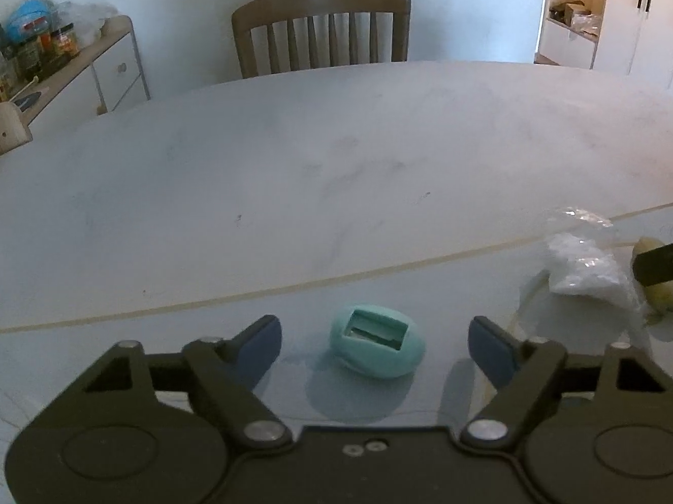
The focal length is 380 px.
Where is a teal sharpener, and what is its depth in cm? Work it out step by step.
Position in the image: (378, 347)
Edge pixels: (330, 332), (424, 352)
Size in the image = √((424 − 330)² + (352 − 332)²) = 96 px
True size ≈ 3.9 cm
Depth = focal length × true size ÷ size in the image = 380 × 3.9 ÷ 96 = 15.4 cm
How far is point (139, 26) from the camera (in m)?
0.770
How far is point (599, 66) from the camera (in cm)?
208.5
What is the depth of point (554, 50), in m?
2.478
